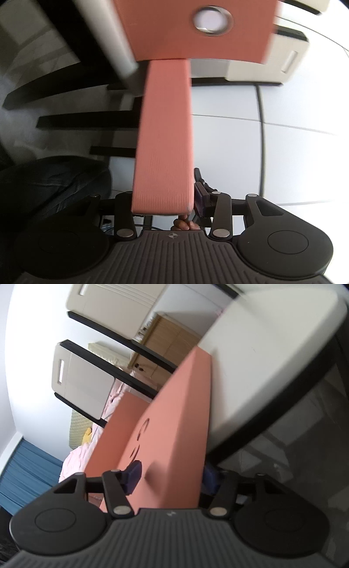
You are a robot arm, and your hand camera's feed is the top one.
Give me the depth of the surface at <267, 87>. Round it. Approx. 67 centimeters
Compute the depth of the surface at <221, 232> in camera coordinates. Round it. Approx. 6 centimeters
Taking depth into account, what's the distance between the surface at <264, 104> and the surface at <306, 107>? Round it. Approx. 27 centimeters
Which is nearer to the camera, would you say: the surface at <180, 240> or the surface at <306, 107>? The surface at <180, 240>
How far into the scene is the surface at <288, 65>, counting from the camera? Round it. Approx. 50 centimeters
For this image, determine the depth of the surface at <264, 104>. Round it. Approx. 65 centimeters
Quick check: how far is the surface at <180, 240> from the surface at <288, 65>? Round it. Approx. 76 centimeters
